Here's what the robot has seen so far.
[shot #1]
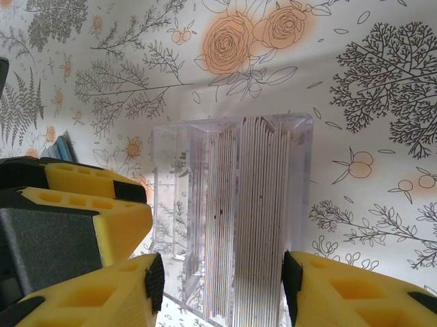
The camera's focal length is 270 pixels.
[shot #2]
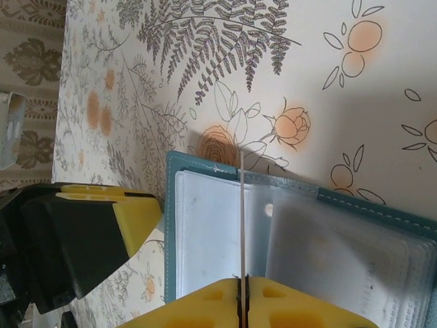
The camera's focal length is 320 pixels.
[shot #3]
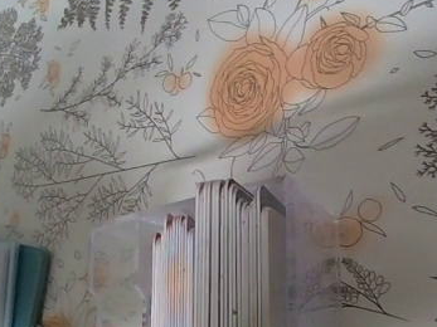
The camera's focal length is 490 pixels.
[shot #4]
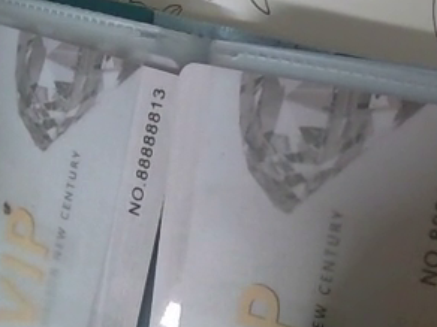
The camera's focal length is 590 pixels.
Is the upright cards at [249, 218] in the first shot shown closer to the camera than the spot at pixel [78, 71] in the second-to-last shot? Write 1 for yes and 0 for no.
1
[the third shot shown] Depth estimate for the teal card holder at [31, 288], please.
27.5 cm.
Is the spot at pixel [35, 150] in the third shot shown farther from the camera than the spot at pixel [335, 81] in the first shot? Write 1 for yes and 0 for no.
1
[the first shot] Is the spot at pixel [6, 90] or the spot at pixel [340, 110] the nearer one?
The spot at pixel [340, 110].
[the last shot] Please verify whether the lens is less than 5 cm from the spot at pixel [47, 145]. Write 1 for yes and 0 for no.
0
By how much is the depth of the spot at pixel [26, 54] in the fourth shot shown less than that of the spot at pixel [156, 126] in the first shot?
9.4 cm.
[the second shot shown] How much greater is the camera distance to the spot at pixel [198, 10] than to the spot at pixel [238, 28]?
2.7 cm.
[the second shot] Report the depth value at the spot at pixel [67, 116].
42.8 cm.
